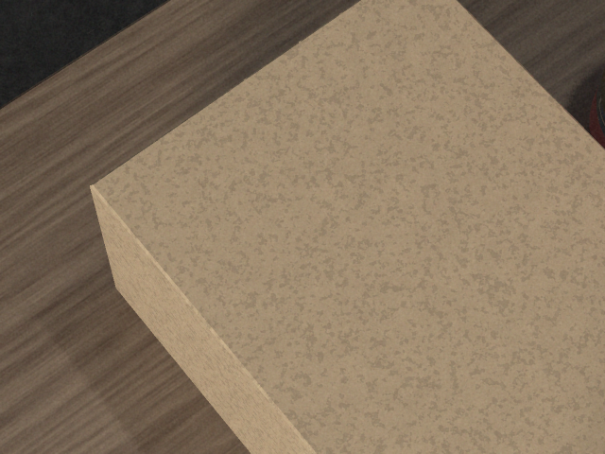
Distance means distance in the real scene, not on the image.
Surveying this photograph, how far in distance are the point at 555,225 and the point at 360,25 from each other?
93mm

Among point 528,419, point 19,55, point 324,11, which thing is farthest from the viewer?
point 19,55

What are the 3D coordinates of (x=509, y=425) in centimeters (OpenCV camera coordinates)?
(6.0, 5.7, 46.1)

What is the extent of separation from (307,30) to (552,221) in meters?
0.165

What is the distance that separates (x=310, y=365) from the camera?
46.8 cm

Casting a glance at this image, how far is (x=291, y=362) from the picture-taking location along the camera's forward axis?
1.538ft

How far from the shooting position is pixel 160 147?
1.634 ft

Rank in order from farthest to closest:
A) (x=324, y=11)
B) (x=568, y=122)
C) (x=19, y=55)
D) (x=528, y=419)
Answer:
(x=19, y=55)
(x=324, y=11)
(x=568, y=122)
(x=528, y=419)

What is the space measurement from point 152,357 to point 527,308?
0.483ft

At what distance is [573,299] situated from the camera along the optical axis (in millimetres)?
478

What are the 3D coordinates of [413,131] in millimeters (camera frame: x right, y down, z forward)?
(35, -30, 501)

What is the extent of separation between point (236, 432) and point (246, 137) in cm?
10.7

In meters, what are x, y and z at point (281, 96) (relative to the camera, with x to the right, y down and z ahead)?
(-0.007, -0.041, 0.506)

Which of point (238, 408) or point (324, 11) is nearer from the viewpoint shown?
point (238, 408)

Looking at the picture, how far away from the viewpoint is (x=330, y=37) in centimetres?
51.5

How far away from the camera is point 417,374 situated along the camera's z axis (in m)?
0.468

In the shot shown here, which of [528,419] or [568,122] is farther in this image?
[568,122]

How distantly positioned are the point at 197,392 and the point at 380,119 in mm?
121

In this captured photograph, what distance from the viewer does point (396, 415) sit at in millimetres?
462

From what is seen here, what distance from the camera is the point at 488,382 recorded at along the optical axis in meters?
0.467

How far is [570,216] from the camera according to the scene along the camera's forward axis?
489 mm

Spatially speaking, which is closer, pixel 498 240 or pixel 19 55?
pixel 498 240

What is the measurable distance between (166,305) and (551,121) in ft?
0.445
